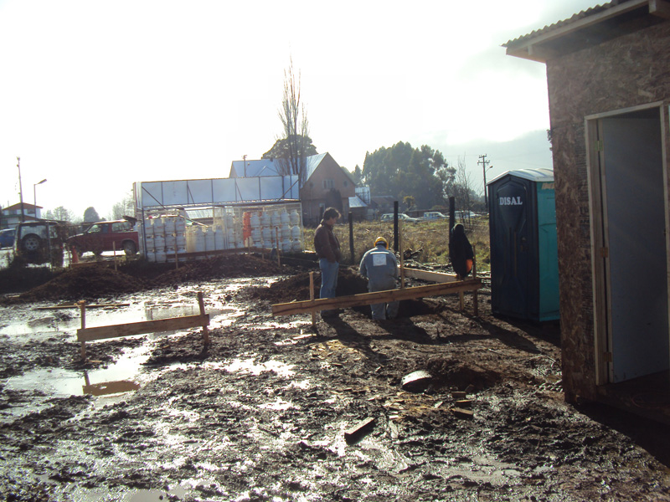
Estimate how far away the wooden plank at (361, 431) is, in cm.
468.8
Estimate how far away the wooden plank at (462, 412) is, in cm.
493.4
